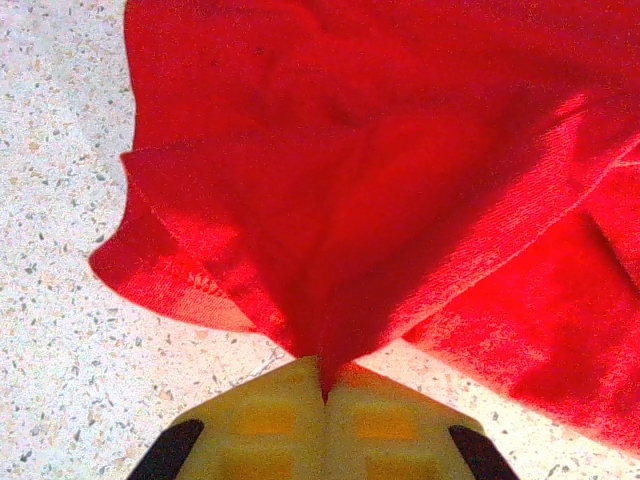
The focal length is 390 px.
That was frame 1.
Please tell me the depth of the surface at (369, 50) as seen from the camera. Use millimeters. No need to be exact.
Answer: 143 mm
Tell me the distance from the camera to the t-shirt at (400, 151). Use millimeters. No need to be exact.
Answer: 137 mm
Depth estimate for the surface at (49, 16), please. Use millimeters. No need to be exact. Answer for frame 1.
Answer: 169 mm
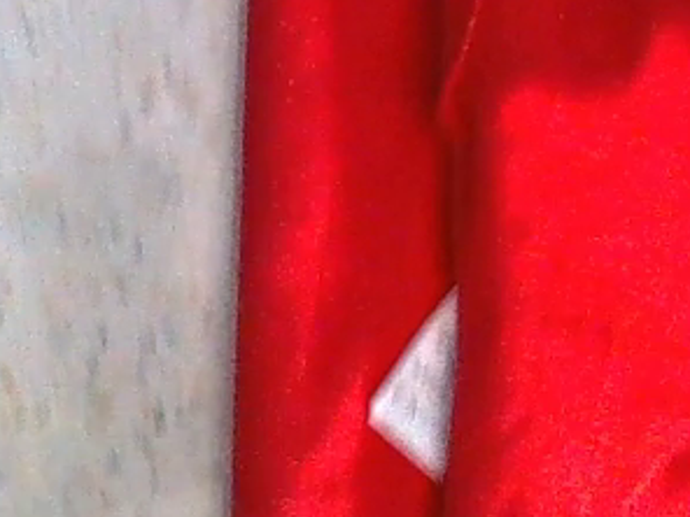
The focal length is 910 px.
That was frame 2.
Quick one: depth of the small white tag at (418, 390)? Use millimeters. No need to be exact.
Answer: 188 mm
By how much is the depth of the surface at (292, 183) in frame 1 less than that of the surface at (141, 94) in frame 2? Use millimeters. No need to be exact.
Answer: 30 mm
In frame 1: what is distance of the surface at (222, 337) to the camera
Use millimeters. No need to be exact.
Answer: 152 mm
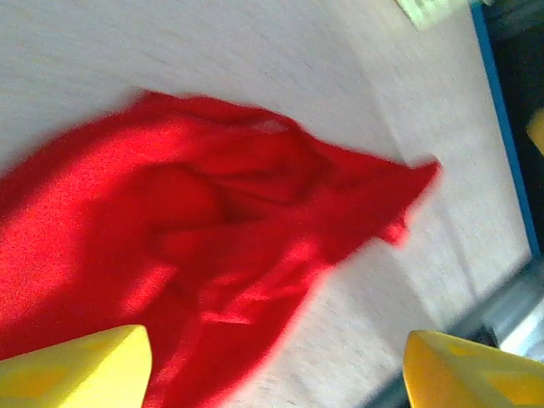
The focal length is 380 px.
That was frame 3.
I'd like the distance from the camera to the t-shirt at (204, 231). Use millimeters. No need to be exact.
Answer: 263 mm
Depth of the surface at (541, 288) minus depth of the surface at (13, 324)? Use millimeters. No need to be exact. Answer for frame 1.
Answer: -35 mm
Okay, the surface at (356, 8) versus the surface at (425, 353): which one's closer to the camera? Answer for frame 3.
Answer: The surface at (425, 353)
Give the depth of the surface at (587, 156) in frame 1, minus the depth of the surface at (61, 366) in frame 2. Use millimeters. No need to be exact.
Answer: -49 mm
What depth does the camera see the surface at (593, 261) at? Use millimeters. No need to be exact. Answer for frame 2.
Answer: 193 mm
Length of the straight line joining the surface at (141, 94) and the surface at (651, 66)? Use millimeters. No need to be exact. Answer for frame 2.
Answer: 106 mm
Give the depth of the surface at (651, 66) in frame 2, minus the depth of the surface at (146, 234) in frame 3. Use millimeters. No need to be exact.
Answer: -48 mm
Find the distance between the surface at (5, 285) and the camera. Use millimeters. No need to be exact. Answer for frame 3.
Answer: 184 mm
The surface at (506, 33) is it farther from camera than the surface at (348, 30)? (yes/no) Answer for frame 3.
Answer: Yes
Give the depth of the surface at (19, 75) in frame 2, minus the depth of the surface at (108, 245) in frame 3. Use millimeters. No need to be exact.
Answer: -55 mm
